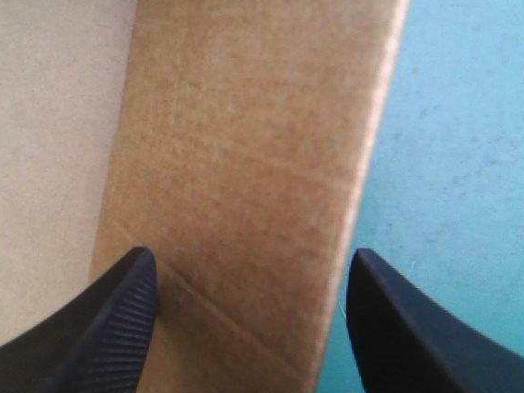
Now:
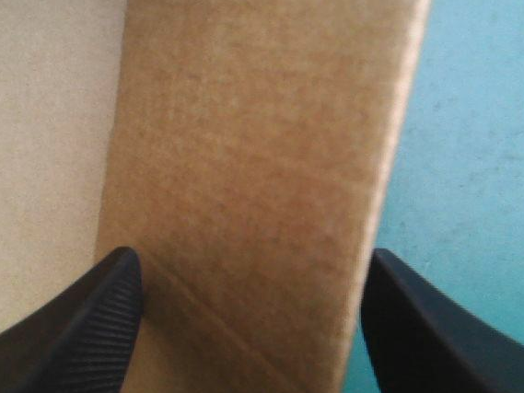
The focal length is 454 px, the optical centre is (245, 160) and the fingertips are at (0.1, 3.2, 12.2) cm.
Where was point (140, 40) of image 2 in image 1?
[145, 51]
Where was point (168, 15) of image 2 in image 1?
[172, 27]
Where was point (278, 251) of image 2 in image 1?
[267, 242]
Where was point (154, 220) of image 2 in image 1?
[153, 218]
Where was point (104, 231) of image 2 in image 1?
[104, 230]
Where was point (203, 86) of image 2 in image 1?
[202, 93]
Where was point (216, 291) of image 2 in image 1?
[211, 280]
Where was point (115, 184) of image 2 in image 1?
[116, 186]
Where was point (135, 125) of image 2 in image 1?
[138, 130]
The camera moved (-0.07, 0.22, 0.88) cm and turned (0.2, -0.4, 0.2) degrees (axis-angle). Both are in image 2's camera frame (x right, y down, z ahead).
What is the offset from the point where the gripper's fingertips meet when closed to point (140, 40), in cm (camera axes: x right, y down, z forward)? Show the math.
Match in image 1: (145, 51)
Lens distortion: small
Corrected for the turn = (145, 51) rotated by (-0.2, 0.4, -0.2) degrees = (148, 53)
Shift in y = 53 - 40 = 13 px
Pixels from centre = 53 - 160 = -107 px
Depth = (focal length × move down - pixels from centre × move ahead) / shift = (454 × 0.22 - (-107) × 0.88) / 13 = (99.88 - (-94.16)) / 13 = 194.04 / 13 = 14.9 cm
Right of the camera = (x - centre x) × depth / focal length = (140 - 245) × 14.9 / 454 = -3.4 cm
Down from the camera = (y - centre y) × depth / focal length = (40 - 160) × 14.9 / 454 = -3.9 cm
Offset = (right, down, depth) - fingertips = (-3.4, -3.9, 14.9) - (0.1, 3.2, 12.2) = (-3.5, -7.1, 2.7) cm
Between the fingers? no
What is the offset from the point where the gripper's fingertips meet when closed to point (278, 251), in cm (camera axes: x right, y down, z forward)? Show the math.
Match in image 1: (267, 242)
Lens distortion: small
Corrected for the turn = (267, 242) rotated by (-0.2, 0.4, -0.2) degrees = (270, 244)
Shift in x = 270 - 278 = -8 px, too small to triangulate
Estimated depth ≈ 8.9 cm
Right of the camera = (x - centre x) × depth / focal length = (278 - 245) × 8.9 / 454 = 0.6 cm
Down from the camera = (y - centre y) × depth / focal length = (251 - 160) × 8.9 / 454 = 1.8 cm
Offset = (right, down, depth) - fingertips = (0.6, 1.8, 8.9) - (0.1, 3.2, 12.2) = (0.5, -1.4, -3.3) cm
Between the fingers? no
